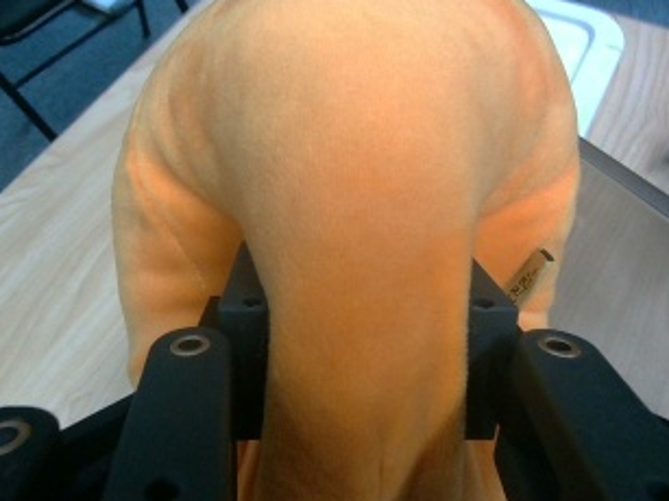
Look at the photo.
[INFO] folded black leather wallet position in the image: Not in view.
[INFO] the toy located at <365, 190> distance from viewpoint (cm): 7
